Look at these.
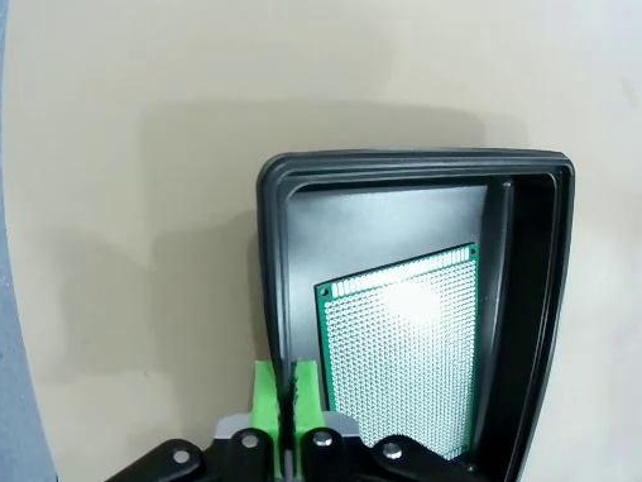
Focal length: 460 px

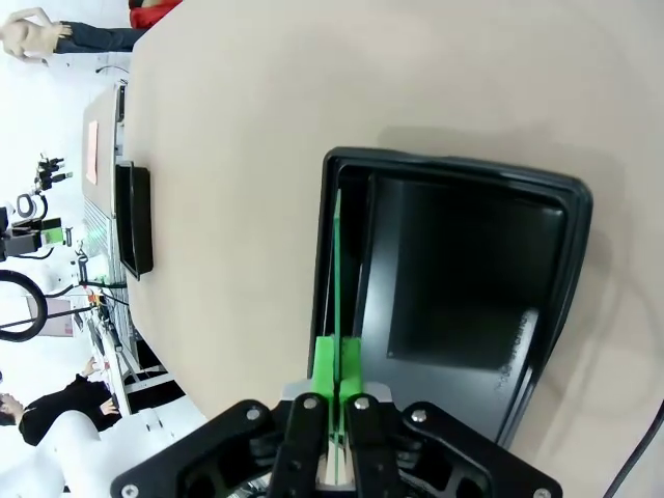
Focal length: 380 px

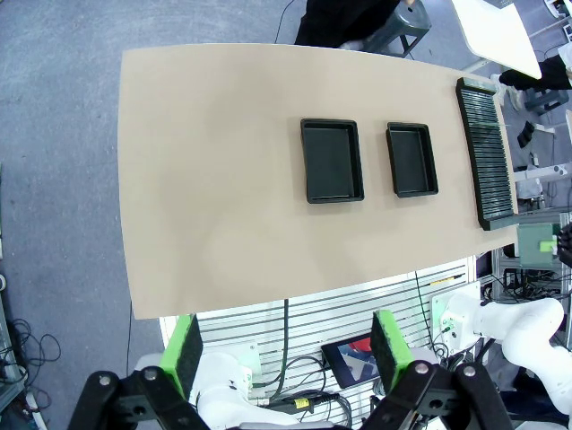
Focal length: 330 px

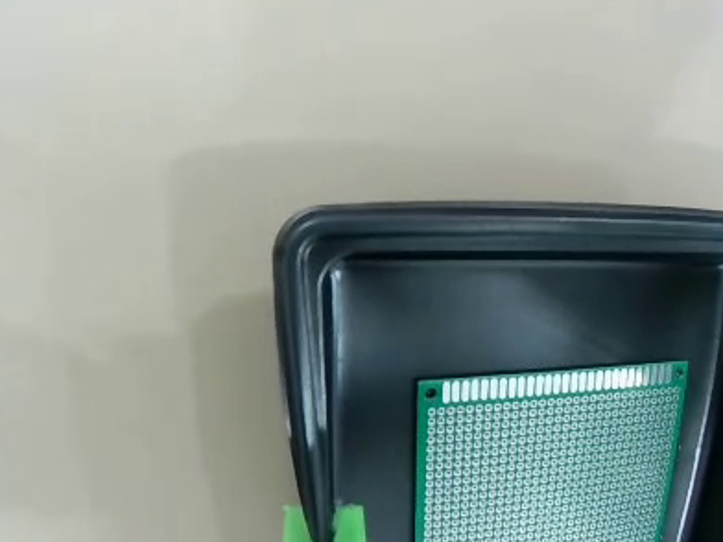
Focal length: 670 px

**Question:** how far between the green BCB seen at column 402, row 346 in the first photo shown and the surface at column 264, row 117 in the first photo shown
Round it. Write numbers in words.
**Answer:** Four inches

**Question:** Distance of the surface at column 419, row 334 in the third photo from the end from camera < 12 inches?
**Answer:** Yes

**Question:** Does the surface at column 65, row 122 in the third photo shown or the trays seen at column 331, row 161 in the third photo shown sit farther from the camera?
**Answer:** The surface at column 65, row 122 in the third photo shown

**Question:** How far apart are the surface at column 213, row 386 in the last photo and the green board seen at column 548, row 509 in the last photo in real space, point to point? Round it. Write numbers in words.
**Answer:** Four inches

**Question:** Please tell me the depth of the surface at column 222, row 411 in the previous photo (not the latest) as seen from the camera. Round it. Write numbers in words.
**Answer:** Twenty-one inches

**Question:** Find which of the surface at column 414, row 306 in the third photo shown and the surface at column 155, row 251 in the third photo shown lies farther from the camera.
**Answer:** The surface at column 414, row 306 in the third photo shown

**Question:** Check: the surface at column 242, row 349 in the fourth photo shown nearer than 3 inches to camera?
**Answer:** No

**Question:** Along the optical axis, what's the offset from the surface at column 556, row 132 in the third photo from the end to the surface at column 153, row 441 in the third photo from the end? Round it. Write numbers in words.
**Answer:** Twenty inches

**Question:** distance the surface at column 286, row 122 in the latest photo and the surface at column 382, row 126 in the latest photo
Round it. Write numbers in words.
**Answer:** One inch

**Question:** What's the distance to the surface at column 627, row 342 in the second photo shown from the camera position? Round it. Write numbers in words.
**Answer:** Five inches

